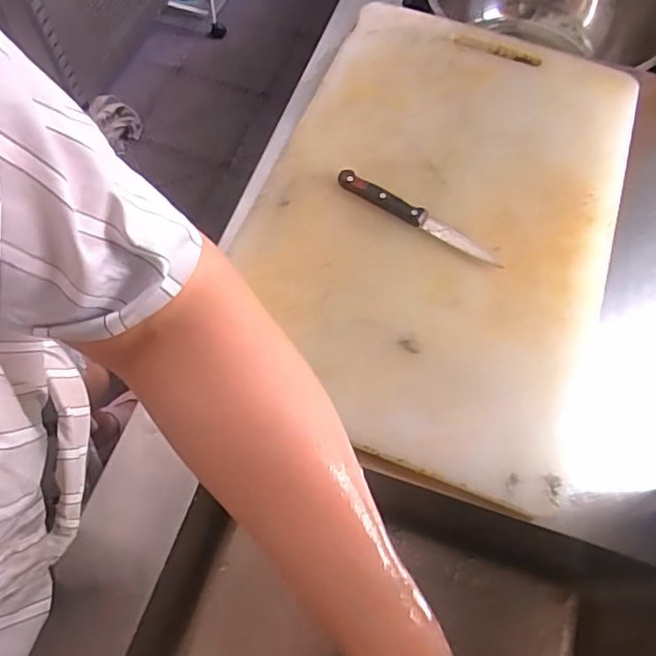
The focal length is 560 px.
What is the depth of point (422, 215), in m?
0.542
